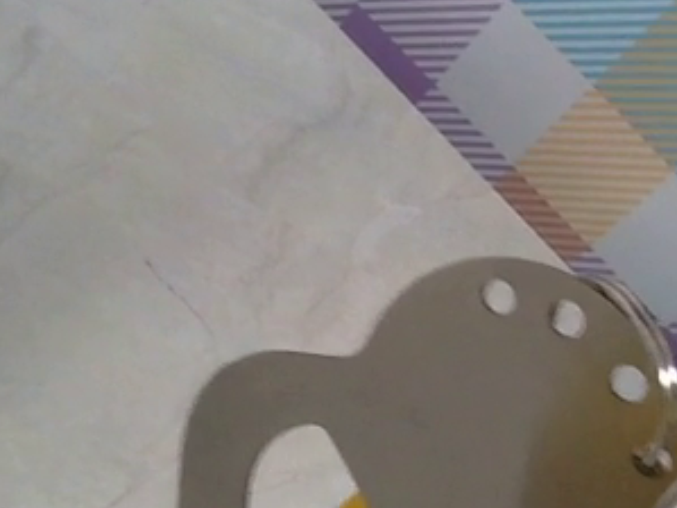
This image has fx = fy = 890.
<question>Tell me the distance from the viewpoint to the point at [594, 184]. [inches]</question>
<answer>It's roughly 26 in from the lens.</answer>
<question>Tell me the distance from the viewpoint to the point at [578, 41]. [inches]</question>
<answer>It's roughly 25 in from the lens.</answer>
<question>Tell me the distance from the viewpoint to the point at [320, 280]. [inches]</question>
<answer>It's roughly 18 in from the lens.</answer>
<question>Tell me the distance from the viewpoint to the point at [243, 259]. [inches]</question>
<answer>It's roughly 17 in from the lens.</answer>
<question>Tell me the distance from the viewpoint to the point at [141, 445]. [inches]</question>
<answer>It's roughly 13 in from the lens.</answer>
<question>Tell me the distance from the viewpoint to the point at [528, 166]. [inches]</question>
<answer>It's roughly 27 in from the lens.</answer>
